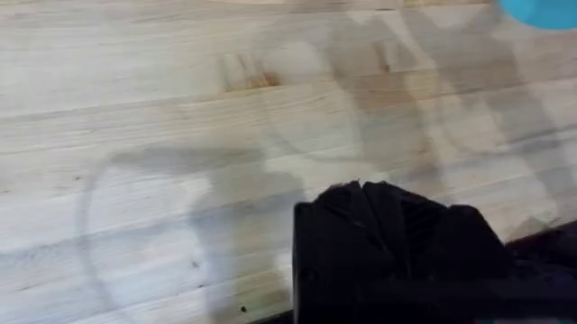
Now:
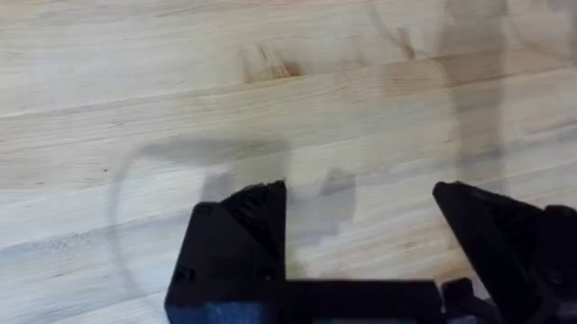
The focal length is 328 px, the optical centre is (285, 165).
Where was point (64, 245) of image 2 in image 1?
[31, 256]
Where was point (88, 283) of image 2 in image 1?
[57, 296]
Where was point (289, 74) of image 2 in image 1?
[268, 83]
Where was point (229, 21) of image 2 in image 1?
[209, 29]
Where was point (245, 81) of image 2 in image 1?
[224, 90]
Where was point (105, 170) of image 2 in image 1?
[77, 178]
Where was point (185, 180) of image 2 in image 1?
[161, 189]
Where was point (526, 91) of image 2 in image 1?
[492, 105]
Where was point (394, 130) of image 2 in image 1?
[370, 141]
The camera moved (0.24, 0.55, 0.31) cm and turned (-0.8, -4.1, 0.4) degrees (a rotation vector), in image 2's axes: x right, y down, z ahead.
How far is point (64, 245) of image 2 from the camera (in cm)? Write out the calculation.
Same point in image 1: (31, 256)
Lens distortion: small
Without the rotation = (31, 256) rotated by (0.8, 4.1, -0.4) degrees = (68, 248)
Shift in x = 68 - 64 = 4 px, too small to triangulate
Depth by eye ≈ 36.6 cm
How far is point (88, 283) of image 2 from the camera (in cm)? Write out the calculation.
Same point in image 1: (57, 296)
Lens distortion: small
Without the rotation = (57, 296) rotated by (0.8, 4.1, -0.4) degrees = (92, 286)
Shift in x = 92 - 88 = 4 px, too small to triangulate
Depth by eye ≈ 37.1 cm
